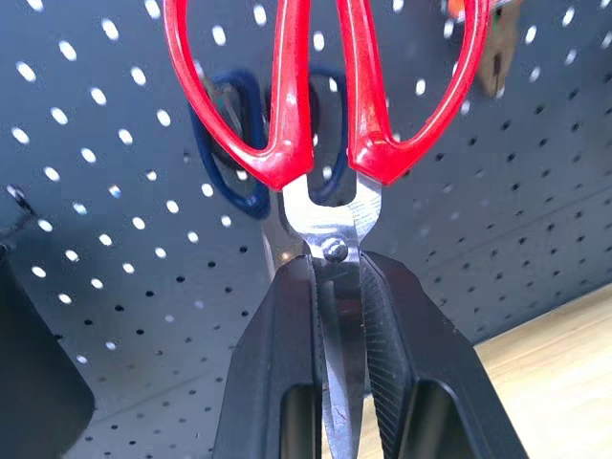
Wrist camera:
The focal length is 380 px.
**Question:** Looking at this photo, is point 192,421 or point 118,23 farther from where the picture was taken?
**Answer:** Point 192,421

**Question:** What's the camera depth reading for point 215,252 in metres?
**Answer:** Approximately 0.238 meters

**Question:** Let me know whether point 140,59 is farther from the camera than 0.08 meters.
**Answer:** Yes

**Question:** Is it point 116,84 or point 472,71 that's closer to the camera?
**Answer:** Point 472,71

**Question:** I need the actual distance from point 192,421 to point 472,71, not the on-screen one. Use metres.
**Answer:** Approximately 0.338 meters

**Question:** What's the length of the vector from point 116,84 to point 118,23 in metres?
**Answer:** Approximately 0.027 meters

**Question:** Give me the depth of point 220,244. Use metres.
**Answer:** Approximately 0.235 meters

